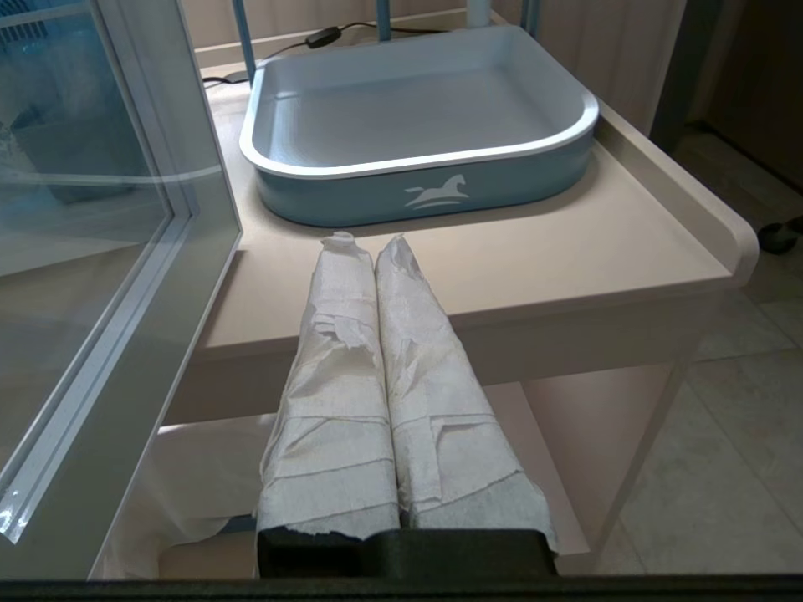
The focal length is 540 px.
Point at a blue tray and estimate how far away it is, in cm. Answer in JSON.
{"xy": [423, 184], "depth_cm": 47.6}
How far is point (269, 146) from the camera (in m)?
0.610
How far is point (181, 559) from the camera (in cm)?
78.7
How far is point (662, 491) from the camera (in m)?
1.182
